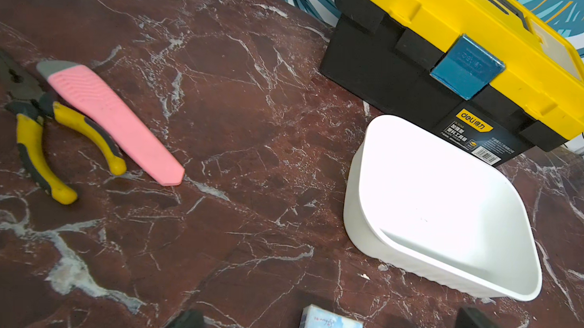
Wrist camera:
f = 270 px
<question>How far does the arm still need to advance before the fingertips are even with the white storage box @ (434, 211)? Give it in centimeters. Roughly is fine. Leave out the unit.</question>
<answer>24</answer>
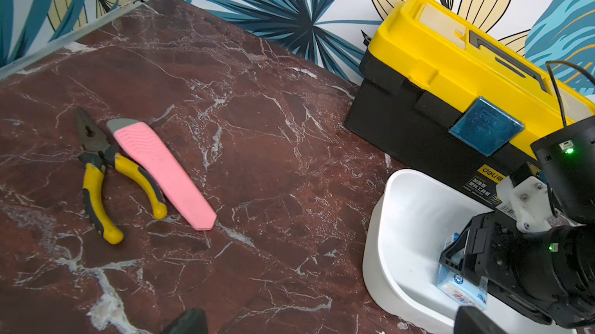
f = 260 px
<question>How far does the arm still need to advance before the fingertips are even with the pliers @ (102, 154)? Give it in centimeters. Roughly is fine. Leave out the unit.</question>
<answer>18</answer>
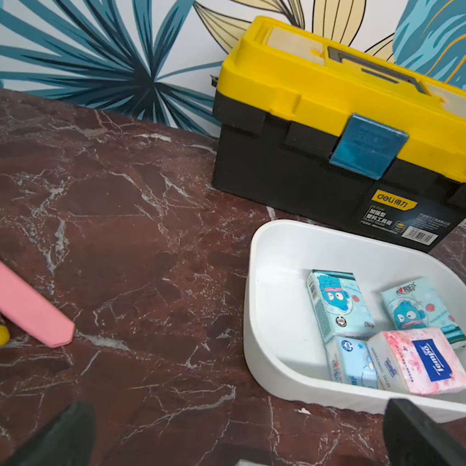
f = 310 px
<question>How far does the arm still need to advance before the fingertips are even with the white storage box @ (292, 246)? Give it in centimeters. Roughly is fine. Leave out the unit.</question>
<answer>24</answer>
